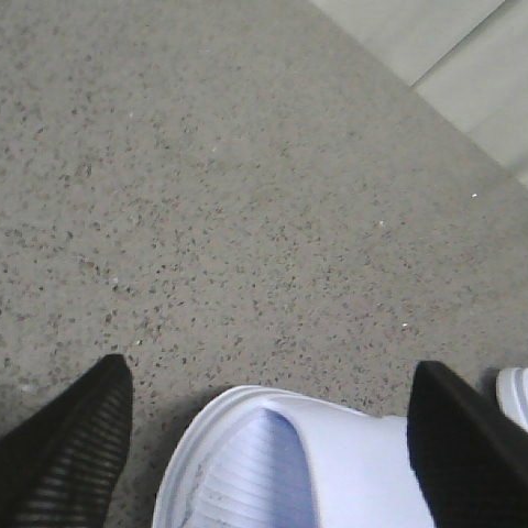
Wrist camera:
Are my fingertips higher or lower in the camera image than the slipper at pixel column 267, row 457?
Higher.

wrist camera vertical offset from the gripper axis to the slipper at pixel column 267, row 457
Down by 3.3 inches.

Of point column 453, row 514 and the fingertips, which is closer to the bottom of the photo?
Point column 453, row 514.

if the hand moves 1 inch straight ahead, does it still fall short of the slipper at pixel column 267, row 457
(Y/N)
Y.

